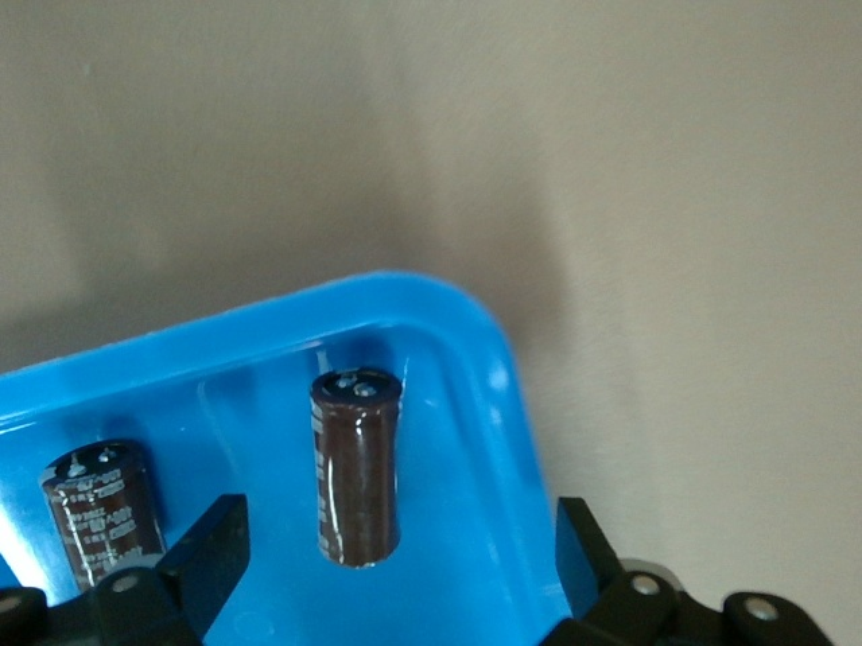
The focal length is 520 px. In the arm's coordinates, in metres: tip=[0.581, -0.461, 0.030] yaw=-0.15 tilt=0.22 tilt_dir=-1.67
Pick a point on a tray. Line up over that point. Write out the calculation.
Tray: at (210, 390)
Going straight down, the gripper lands at: (403, 507)
Gap right in the picture: about -0.069 m
Gap up in the picture: about 0.033 m
Picture right, in the arm's axes = (cos(yaw), sin(yaw)) = (cos(-0.15), sin(-0.15)) = (0.989, -0.149)
Picture up, in the arm's axes = (-sin(yaw), cos(yaw)) = (0.149, 0.989)
Move = gap right * picture right + gap up * picture up = -0.069 * (0.989, -0.149) + 0.033 * (0.149, 0.989) = (-0.063, 0.043) m
Goal = tip + move = (0.581, -0.461) + (-0.063, 0.043) = (0.518, -0.418) m
Distance to move = sqrt((-0.063)^2 + 0.043^2) = 0.076 m
Already lined up (within 0.02 m)? 0.076 >= 0.02, so no
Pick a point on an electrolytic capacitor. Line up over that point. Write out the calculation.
Electrolytic capacitor: at (354, 403)
Going straight down, the gripper lands at: (403, 507)
Gap right in the picture: about -0.013 m
Gap up in the picture: about 0.043 m
Picture right, in the arm's axes = (cos(yaw), sin(yaw)) = (cos(-0.15), sin(-0.15)) = (0.989, -0.149)
Picture up, in the arm's axes = (-sin(yaw), cos(yaw)) = (0.149, 0.989)
Move = gap right * picture right + gap up * picture up = -0.013 * (0.989, -0.149) + 0.043 * (0.149, 0.989) = (-0.006, 0.044) m
Goal = tip + move = (0.581, -0.461) + (-0.006, 0.044) = (0.575, -0.417) m
Distance to move = sqrt((-0.006)^2 + 0.044^2) = 0.044 m
Already lined up (within 0.02 m)? 0.044 >= 0.02, so no
